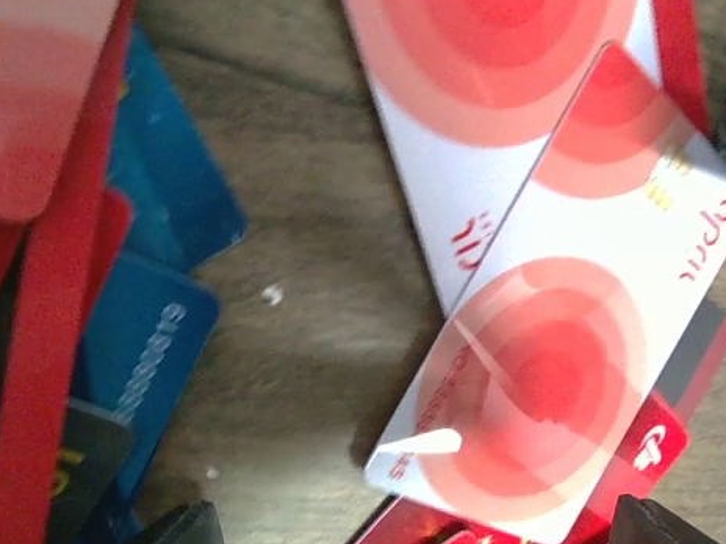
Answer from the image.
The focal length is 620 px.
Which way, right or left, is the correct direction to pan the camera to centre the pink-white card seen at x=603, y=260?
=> right
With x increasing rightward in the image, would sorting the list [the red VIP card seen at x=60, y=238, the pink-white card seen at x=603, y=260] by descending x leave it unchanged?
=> no
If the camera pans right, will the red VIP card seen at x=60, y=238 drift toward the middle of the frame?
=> no
